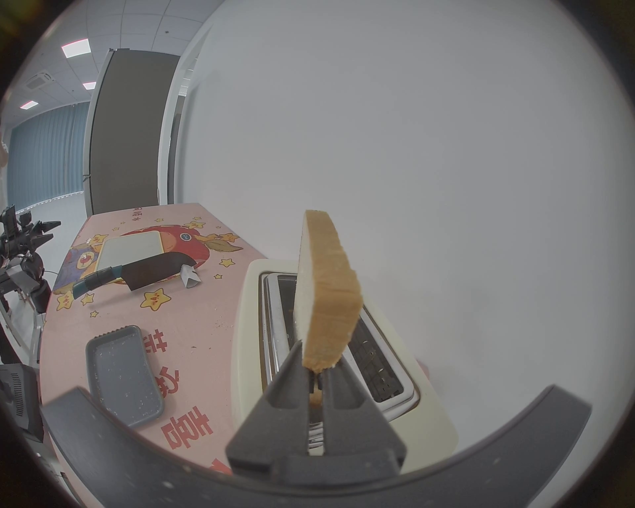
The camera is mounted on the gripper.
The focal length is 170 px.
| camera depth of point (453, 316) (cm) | 21.7 |
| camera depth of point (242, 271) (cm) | 40.0 |
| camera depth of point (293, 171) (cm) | 36.1 |
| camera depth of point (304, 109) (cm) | 31.2 |
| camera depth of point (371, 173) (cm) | 26.3 |
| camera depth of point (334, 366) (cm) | 6.5 |
